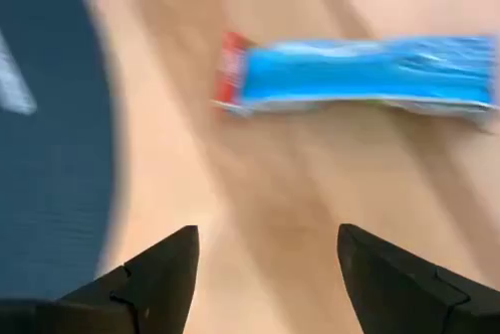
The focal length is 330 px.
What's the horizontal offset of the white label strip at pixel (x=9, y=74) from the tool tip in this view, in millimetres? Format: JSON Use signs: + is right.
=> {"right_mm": -154}
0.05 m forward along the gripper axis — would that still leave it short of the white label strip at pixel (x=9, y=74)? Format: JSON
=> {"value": true}
